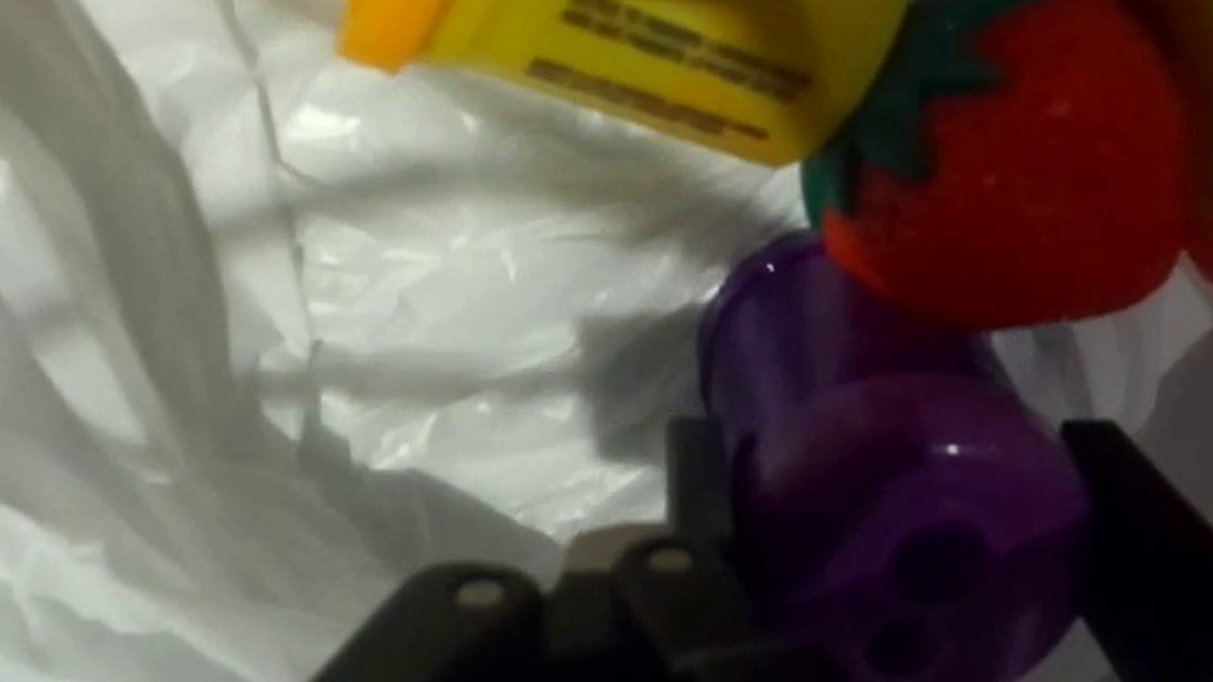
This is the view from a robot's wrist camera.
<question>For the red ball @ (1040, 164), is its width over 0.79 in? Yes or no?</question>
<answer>yes</answer>
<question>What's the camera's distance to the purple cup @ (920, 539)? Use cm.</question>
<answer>Roughly 14.0 cm from the viewpoint.</answer>
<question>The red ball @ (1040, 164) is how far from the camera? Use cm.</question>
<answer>Approximately 13.9 cm.</answer>
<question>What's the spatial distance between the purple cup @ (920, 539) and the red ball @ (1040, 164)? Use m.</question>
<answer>I'd say 0.044 m.</answer>
